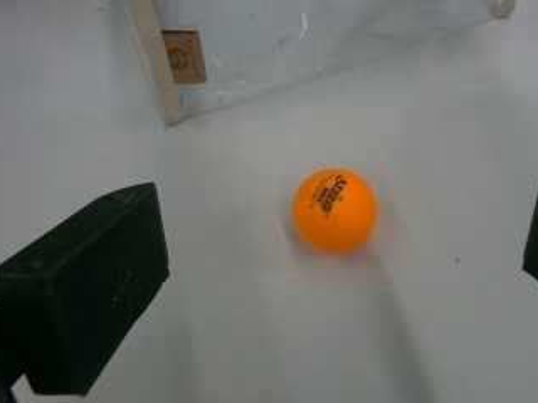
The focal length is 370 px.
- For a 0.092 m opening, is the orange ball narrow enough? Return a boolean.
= true
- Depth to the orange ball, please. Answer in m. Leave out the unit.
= 0.157
